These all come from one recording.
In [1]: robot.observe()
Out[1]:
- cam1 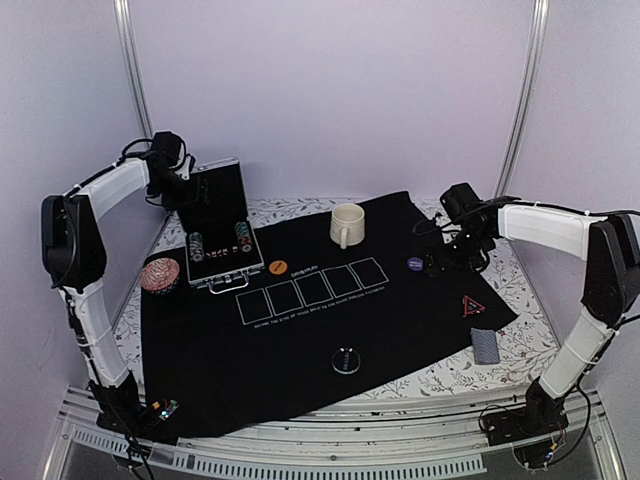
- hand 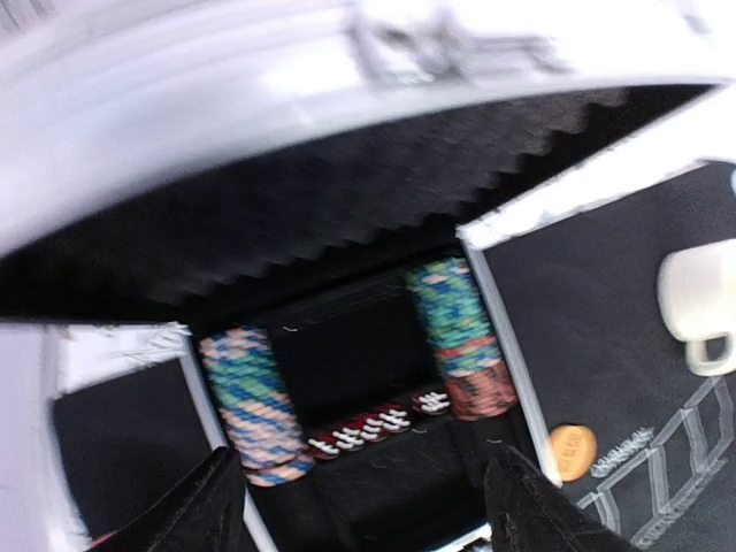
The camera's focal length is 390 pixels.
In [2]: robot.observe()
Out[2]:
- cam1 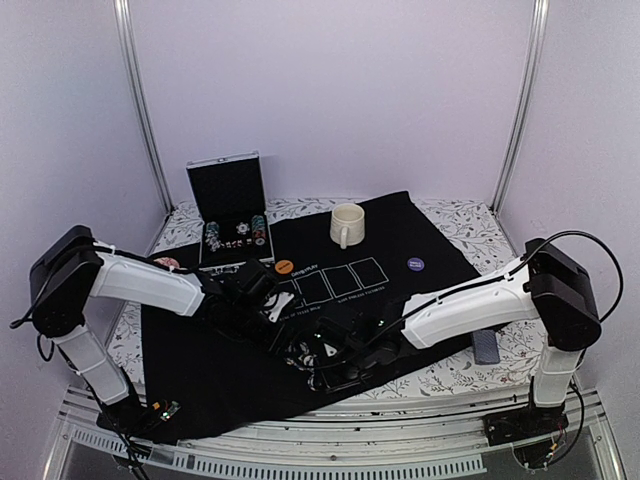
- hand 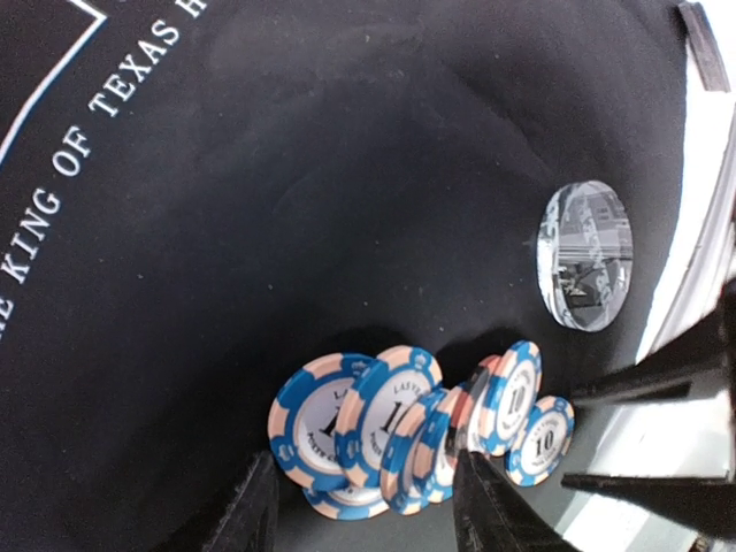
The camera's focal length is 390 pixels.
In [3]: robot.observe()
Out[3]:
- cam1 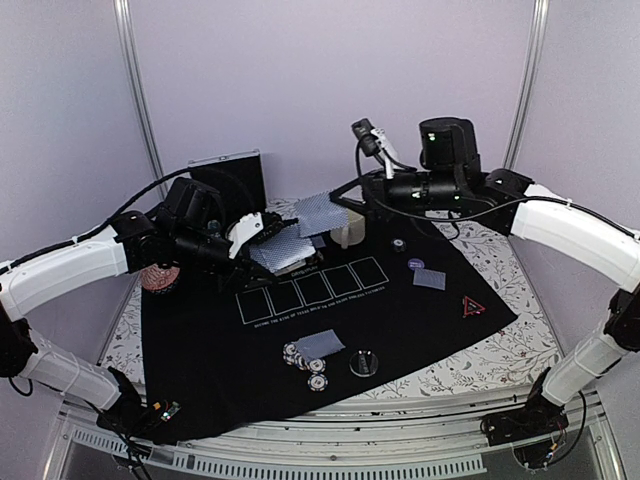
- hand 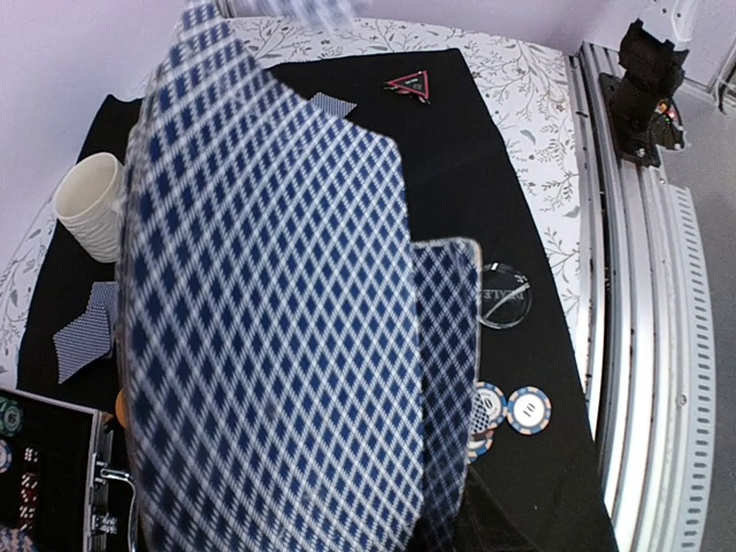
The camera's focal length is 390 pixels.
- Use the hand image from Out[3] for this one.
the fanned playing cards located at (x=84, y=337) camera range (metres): 0.335
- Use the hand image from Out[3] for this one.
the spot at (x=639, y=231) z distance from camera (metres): 0.364
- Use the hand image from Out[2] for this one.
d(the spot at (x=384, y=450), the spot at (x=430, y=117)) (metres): 0.092
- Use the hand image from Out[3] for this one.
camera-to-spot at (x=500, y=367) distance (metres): 0.308
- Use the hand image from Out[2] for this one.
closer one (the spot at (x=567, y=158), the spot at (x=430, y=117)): spot at (x=430, y=117)
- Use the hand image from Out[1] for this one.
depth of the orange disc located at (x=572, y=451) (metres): 0.272
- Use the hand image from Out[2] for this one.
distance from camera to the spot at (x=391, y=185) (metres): 0.104
